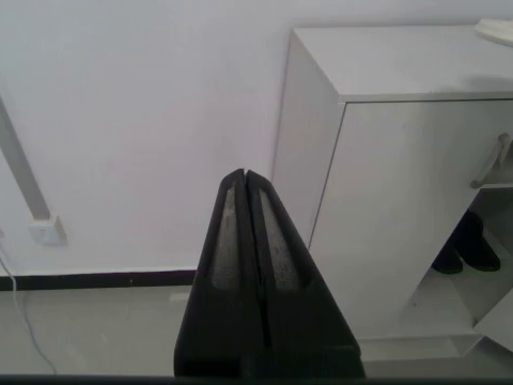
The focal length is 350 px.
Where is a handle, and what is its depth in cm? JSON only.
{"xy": [499, 154], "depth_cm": 48.3}
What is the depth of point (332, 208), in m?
0.526
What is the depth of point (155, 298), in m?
1.095
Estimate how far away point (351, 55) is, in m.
0.510
